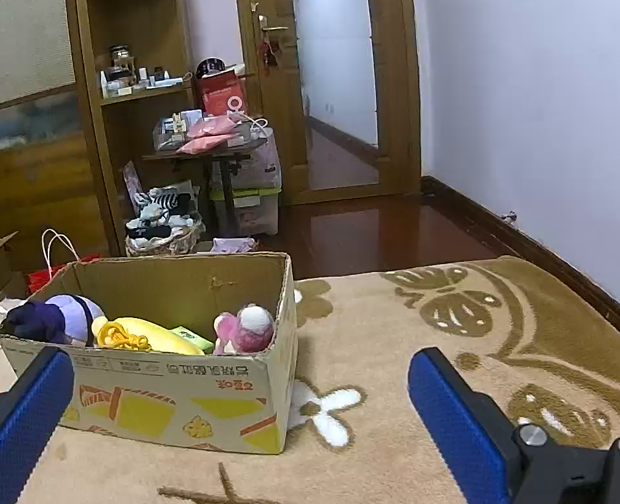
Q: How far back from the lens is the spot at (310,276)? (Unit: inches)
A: Around 58.9 inches.
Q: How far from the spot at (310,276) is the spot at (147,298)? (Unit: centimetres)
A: Roughly 111.5 centimetres in a straight line.
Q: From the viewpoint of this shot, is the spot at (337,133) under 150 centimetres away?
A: No
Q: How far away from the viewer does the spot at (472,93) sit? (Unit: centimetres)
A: Roughly 161.4 centimetres.
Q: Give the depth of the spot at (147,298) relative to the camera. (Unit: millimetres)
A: Roughly 393 millimetres from the viewpoint.
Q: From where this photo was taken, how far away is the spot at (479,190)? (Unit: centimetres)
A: The spot at (479,190) sits about 174.2 centimetres away.
